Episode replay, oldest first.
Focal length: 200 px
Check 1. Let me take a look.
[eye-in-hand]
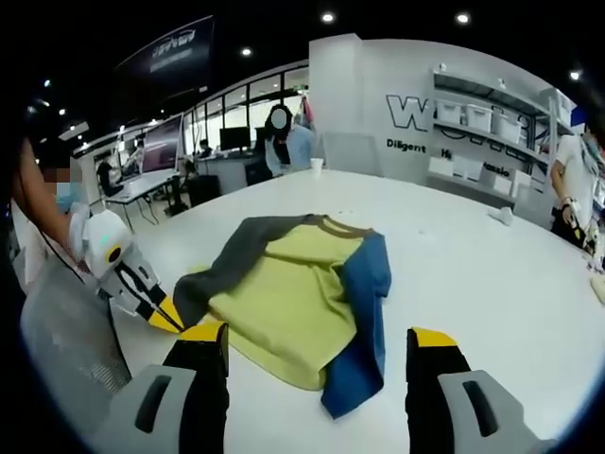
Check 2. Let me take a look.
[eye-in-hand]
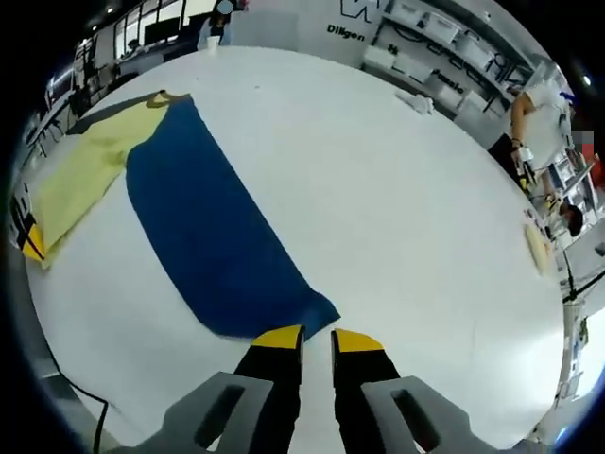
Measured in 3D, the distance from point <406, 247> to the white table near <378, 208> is 0.057 metres.
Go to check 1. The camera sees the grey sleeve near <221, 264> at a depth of 0.311 metres.
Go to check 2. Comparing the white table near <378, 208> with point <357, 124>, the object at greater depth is point <357, 124>.
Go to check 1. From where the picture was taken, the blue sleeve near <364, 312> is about 0.204 metres away.
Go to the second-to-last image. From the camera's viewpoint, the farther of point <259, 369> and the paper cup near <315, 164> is the paper cup near <315, 164>.
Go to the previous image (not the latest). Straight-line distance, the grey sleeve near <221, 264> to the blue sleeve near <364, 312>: 0.239 metres.
